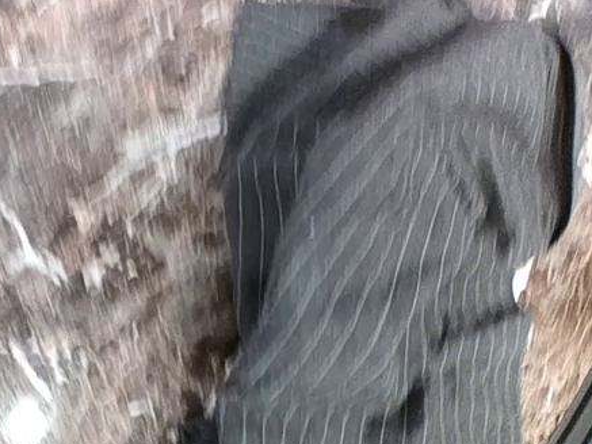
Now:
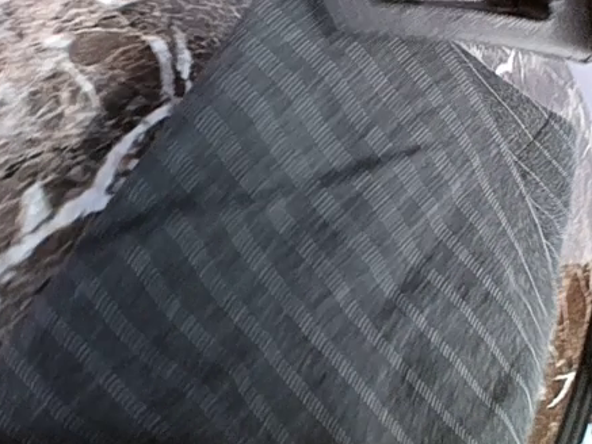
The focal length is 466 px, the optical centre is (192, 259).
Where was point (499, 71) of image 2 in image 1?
[530, 16]
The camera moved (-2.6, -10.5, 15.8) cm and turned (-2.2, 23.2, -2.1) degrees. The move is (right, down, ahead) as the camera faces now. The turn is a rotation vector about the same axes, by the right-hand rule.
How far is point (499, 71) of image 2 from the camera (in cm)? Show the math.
In image 1: (530, 16)
Lens distortion: too large to triangulate
Depth ≈ 24.0 cm
